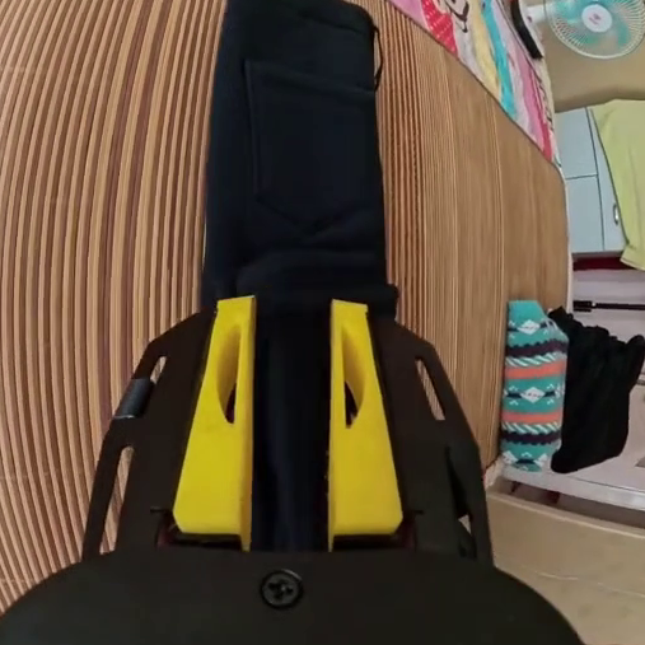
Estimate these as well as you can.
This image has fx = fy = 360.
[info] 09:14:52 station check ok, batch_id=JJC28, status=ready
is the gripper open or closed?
it's open
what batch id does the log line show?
the batch id is JJC28.
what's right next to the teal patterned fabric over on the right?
a bunched-up black cloth
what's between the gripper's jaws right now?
there's dark folded clothing between the yellow jaws.
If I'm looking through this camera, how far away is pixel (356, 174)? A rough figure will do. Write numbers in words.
thirty centimetres
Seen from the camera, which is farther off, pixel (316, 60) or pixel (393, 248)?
pixel (393, 248)
